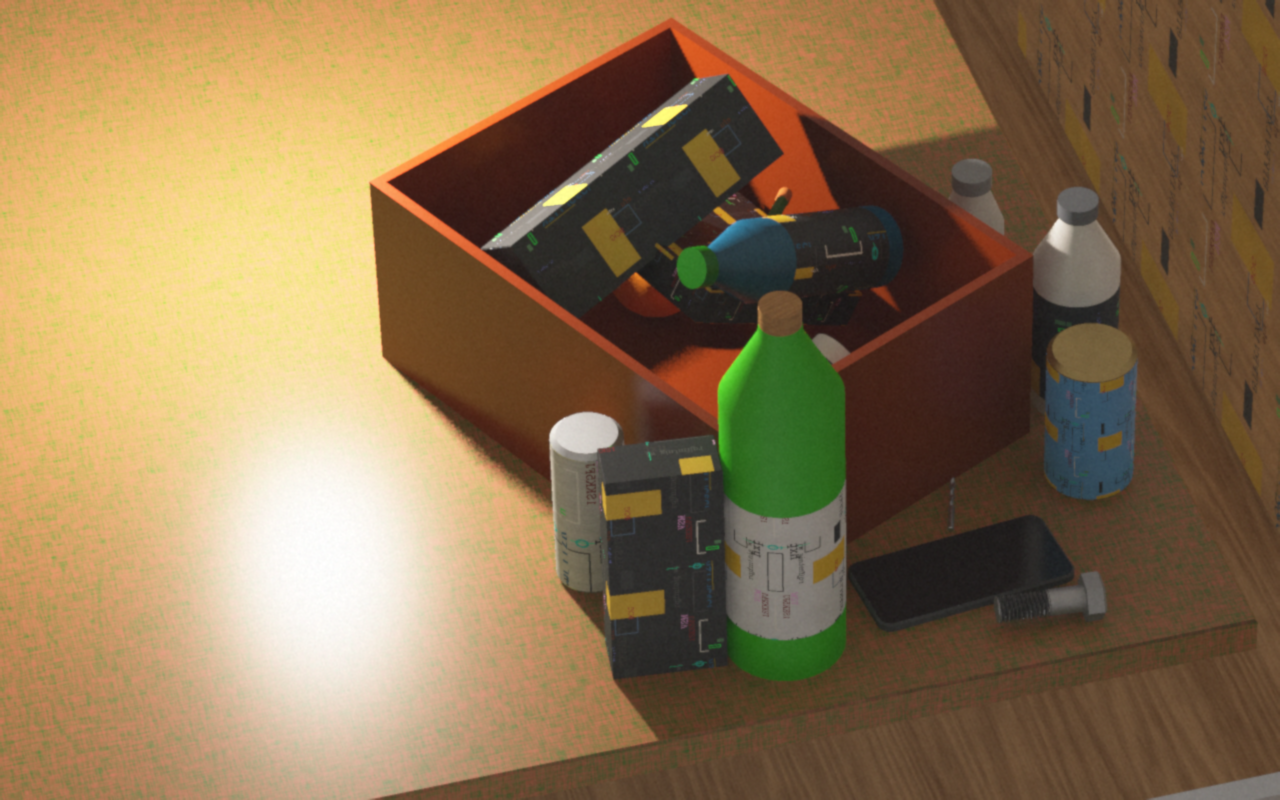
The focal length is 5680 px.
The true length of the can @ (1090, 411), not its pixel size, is 13 cm.
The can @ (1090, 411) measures 6 cm across.
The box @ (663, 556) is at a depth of 399 cm.
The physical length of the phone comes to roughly 15 cm.
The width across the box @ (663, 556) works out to 9 cm.
